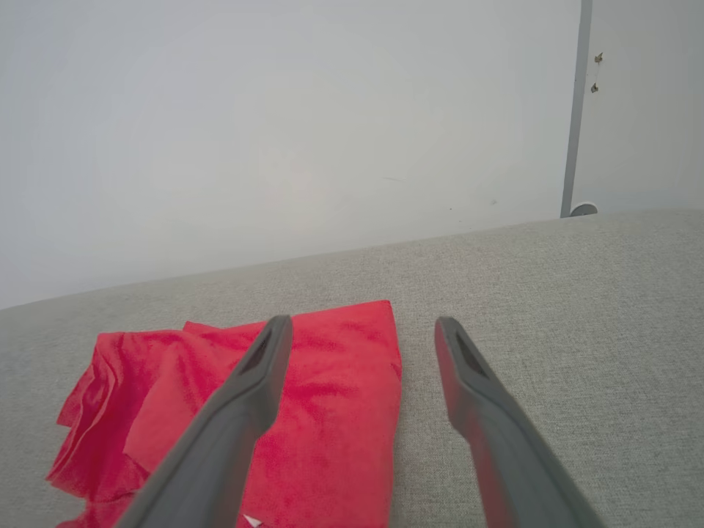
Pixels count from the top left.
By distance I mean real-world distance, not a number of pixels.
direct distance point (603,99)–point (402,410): 506 mm
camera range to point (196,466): 62 mm
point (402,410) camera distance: 230 mm
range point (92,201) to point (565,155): 763 mm
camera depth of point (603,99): 470 mm
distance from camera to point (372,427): 193 mm
